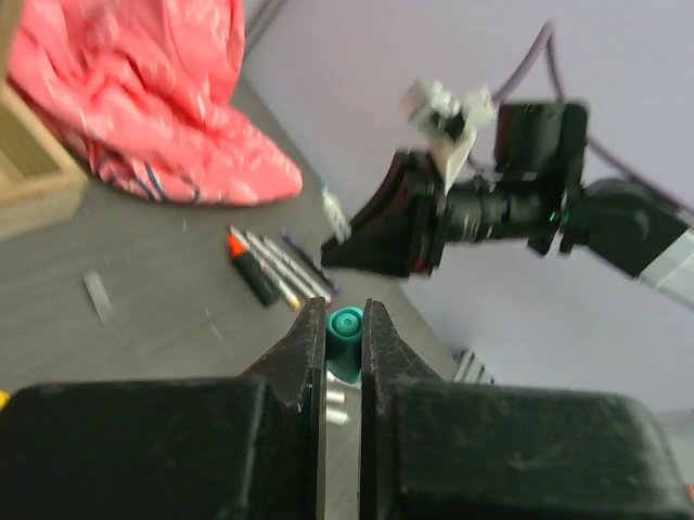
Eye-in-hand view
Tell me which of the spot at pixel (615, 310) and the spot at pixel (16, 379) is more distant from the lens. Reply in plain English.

The spot at pixel (615, 310) is farther.

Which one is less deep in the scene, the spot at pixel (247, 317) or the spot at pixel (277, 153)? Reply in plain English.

The spot at pixel (247, 317) is nearer the lens.

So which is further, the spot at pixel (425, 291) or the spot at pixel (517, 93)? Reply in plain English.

It would be the spot at pixel (425, 291).

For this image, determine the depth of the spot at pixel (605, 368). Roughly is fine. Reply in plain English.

About 0.70 m from the camera.

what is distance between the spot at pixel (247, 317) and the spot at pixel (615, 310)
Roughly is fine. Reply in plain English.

The distance is about 0.57 m.

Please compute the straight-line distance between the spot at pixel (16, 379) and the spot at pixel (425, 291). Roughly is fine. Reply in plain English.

Straight line: 0.63 m.

